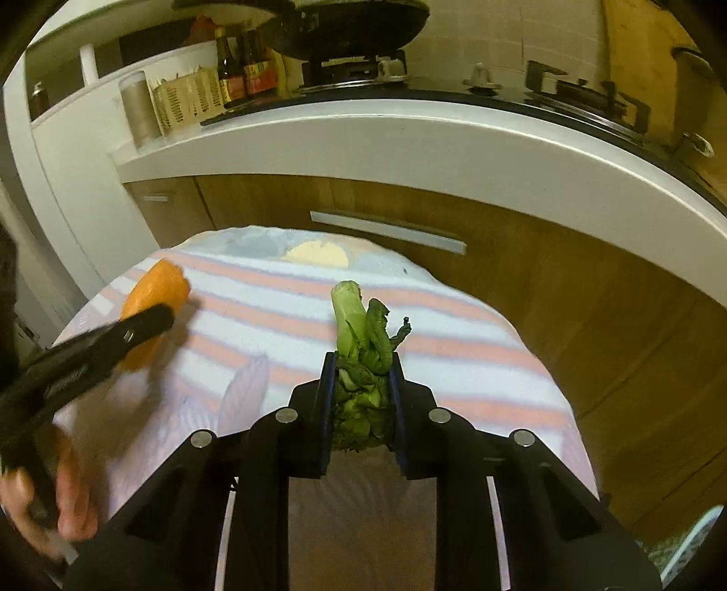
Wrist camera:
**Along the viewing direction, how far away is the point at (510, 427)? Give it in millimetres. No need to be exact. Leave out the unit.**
117

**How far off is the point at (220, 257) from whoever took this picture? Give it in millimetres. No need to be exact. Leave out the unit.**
231

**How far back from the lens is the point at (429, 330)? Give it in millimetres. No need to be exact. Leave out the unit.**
159

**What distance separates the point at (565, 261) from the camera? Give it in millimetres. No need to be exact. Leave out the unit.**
165

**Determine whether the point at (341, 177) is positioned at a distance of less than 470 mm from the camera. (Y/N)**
Y

